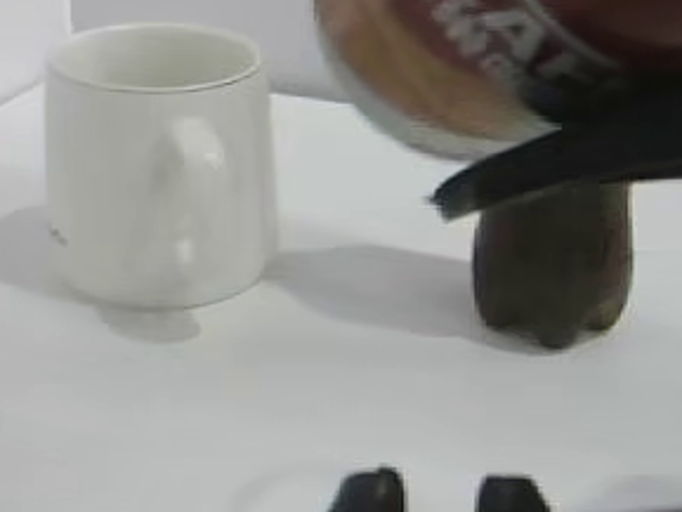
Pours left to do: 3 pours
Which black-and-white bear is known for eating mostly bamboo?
The giant panda is known for eating mostly bamboo.
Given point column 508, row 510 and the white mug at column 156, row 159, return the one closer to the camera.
point column 508, row 510
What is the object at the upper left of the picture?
It is a white mug with a handle.
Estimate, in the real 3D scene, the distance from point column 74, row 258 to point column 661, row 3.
33.4 centimetres
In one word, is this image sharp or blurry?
Blurry
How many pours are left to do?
3 pours
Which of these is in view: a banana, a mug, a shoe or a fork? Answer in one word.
Mug
